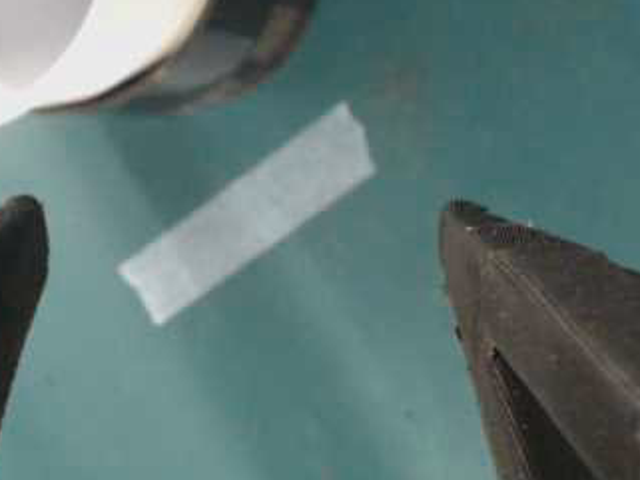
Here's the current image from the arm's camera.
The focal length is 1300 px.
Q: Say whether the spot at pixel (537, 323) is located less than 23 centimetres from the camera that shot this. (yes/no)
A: Yes.
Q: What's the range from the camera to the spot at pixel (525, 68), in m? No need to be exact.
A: 0.30
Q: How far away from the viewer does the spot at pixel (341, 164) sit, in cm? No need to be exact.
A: 32
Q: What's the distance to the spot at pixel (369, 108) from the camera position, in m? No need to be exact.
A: 0.31
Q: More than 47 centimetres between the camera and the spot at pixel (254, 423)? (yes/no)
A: No.
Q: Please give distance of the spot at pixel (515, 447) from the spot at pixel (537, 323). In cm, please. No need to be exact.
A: 2
